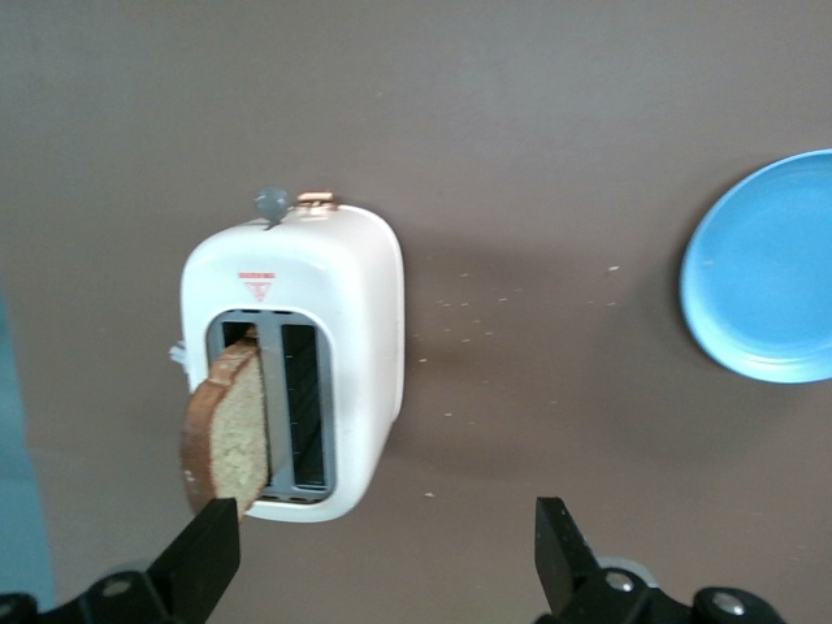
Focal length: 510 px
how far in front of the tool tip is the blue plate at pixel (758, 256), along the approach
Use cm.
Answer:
roughly 28.0 cm
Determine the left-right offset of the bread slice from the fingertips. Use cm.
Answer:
left 10.8 cm
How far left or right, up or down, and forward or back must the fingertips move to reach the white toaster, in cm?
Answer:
left 5.6 cm, up 7.2 cm, forward 16.1 cm
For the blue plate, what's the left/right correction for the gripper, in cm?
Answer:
right 30.4 cm
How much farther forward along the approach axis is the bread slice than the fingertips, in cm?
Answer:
roughly 13.6 cm
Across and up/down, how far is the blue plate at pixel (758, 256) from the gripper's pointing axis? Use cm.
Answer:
right 30.4 cm, up 9.1 cm
